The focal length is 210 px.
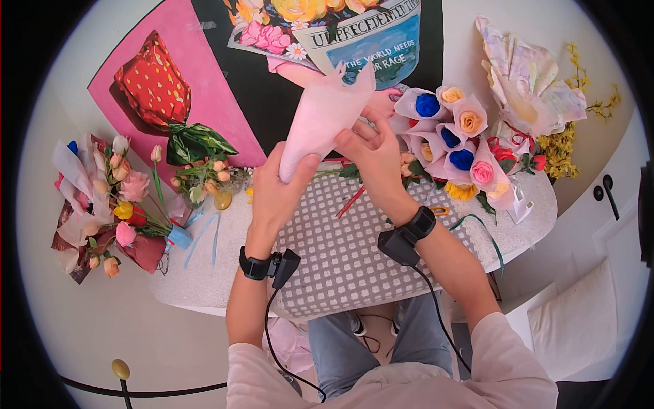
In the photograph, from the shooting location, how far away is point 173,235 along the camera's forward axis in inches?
17.11

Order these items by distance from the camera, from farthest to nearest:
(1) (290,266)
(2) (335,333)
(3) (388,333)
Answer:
(3) (388,333) > (2) (335,333) > (1) (290,266)

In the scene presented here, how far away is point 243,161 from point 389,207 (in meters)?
0.448

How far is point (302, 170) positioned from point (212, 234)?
0.386 metres

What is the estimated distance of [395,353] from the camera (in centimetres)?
55.5

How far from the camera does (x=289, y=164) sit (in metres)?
0.256

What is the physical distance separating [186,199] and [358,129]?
551mm

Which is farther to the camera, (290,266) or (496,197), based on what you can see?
(496,197)

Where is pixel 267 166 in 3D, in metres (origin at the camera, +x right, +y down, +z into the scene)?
(-0.090, -0.063, 0.263)

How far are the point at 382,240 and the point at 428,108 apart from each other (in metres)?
0.305

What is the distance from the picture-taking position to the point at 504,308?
2.641 ft

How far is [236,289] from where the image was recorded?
302mm

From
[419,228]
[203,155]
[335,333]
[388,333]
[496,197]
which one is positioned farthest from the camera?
[388,333]

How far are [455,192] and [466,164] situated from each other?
7.0cm

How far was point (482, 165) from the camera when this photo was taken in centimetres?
32.6

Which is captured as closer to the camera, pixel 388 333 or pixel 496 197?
pixel 496 197

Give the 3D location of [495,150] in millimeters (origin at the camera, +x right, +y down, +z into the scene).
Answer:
(420, -168, 414)

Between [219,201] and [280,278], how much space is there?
328 millimetres

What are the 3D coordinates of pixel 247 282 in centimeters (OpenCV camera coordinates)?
(-13.8, 10.7, 29.6)

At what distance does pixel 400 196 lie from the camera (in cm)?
27.6

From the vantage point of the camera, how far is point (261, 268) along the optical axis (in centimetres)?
29.6

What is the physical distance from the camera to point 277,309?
0.383 m
